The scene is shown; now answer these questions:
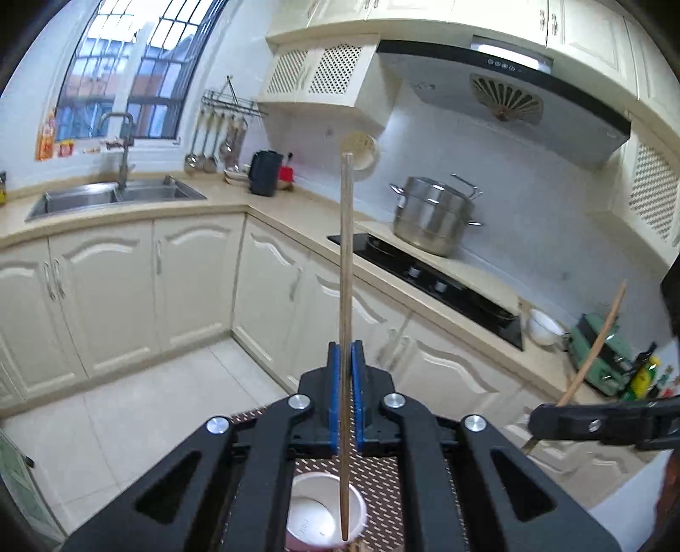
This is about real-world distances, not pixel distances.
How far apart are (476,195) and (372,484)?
3.795 feet

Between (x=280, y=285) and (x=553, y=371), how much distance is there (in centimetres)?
102.9

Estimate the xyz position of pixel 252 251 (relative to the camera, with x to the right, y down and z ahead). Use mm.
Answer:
(-392, -140, 1090)

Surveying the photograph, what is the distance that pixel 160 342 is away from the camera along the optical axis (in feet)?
3.22

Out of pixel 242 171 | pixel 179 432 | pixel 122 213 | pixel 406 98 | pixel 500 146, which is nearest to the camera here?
pixel 122 213

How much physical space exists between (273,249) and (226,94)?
1.04 m

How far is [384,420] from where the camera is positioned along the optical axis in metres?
0.07

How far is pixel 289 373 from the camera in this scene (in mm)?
1133

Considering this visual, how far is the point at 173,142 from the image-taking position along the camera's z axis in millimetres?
1065

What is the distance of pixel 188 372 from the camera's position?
106.6 cm

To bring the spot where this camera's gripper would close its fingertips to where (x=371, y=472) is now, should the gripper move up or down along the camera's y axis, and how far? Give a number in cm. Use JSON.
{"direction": "down", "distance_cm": 24.5}

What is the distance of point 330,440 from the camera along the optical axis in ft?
0.20

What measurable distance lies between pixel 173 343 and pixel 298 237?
80.7 cm

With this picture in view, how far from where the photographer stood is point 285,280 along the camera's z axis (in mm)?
1002

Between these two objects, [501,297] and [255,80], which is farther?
[255,80]

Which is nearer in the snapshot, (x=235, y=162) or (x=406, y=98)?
(x=406, y=98)

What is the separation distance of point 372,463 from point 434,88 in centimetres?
128.0

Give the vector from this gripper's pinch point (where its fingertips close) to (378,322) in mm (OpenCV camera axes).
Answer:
(111, 85, 665)

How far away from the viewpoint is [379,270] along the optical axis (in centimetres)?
79.7

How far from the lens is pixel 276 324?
1099 mm

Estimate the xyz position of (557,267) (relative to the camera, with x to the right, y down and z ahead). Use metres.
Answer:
(0.957, -0.071, 0.868)

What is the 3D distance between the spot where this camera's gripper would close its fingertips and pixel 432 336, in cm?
63.1

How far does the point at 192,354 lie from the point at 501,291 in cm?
142.6

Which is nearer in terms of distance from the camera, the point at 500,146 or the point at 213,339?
the point at 500,146

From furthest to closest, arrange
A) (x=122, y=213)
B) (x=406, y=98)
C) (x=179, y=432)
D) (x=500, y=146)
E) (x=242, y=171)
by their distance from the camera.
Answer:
(x=242, y=171), (x=406, y=98), (x=500, y=146), (x=179, y=432), (x=122, y=213)

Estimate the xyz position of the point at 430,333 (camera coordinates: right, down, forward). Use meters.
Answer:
(0.249, 0.140, 0.697)

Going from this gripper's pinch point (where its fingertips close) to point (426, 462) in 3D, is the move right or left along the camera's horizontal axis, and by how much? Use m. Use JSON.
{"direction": "right", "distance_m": 0.020}
